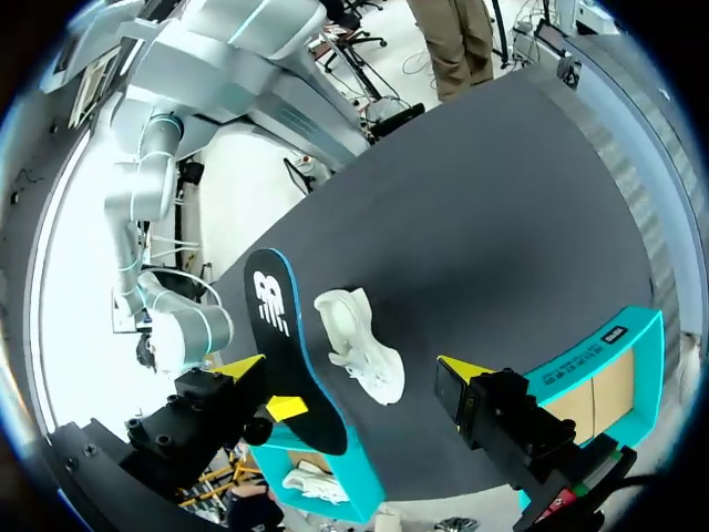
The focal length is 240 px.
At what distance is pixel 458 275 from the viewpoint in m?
0.449

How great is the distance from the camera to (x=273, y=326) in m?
0.203

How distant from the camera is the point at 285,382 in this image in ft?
0.716

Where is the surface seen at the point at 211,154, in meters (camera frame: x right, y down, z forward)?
(-2.185, -1.807, 2.799)

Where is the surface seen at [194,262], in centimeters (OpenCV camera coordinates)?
(-216.1, -13.1, 267.4)

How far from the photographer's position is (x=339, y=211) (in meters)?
0.602

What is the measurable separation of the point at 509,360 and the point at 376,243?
402mm

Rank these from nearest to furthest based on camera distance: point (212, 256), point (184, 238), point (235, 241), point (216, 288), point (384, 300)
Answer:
point (384, 300)
point (216, 288)
point (235, 241)
point (212, 256)
point (184, 238)

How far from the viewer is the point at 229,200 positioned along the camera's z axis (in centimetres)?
227.8

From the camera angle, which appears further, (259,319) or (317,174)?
(317,174)

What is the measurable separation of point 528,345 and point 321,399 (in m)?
0.419

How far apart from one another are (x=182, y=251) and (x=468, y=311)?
3.826 m

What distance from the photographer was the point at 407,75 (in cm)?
130.3

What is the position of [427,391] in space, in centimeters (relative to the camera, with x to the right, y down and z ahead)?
(16.7, 27.0, 45.8)

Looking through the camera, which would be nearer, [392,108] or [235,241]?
[392,108]

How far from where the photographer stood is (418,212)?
19.59 inches

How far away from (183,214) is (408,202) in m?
4.056

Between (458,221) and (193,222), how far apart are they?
354.6 centimetres

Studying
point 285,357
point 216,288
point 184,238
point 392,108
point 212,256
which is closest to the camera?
point 285,357

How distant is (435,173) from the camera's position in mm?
479

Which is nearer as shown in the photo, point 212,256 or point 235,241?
point 235,241

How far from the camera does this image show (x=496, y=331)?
398mm

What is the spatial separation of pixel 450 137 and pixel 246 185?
7.258ft
